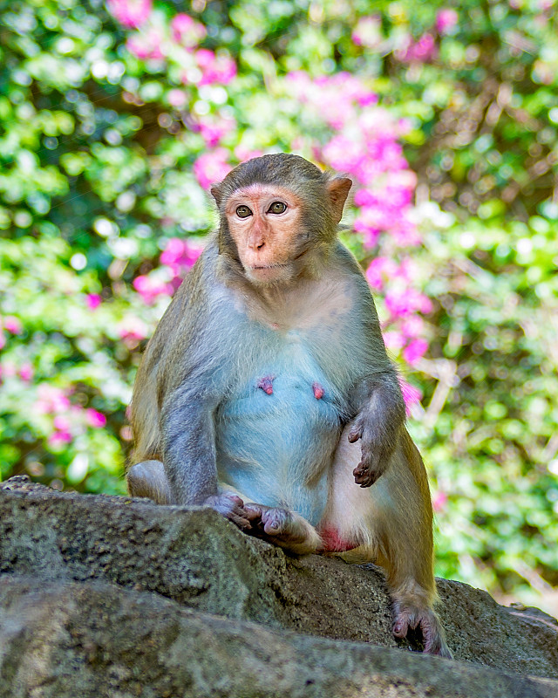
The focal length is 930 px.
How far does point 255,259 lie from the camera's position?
2.80m

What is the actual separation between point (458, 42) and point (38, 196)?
3.47 m

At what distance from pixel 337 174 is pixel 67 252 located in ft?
9.83

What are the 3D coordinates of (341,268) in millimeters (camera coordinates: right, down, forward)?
(208, -269, 3109)

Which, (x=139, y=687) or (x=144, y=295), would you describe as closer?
(x=139, y=687)

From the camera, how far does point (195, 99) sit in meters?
6.15

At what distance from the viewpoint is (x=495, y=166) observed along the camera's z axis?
734 centimetres

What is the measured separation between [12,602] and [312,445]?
143 cm

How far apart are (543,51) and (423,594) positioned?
519 centimetres

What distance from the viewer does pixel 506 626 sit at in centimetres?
346

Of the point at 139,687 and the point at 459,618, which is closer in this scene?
the point at 139,687

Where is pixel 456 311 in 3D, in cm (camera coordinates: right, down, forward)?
(132, -28, 693)

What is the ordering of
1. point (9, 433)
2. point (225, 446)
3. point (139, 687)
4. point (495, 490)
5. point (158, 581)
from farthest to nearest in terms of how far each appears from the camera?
1. point (495, 490)
2. point (9, 433)
3. point (225, 446)
4. point (158, 581)
5. point (139, 687)

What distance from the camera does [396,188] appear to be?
5.98 metres

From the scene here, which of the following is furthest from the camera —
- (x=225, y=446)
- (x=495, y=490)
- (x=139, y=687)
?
(x=495, y=490)

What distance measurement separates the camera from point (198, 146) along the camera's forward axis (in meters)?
6.10

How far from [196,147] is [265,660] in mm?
4840

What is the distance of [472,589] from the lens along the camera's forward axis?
3559 mm

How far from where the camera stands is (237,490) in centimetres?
288

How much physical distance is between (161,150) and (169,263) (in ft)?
2.96

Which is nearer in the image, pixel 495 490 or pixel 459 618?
pixel 459 618

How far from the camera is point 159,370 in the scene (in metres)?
3.27

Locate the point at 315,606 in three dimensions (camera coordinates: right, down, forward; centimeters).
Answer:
(10, 70, 253)
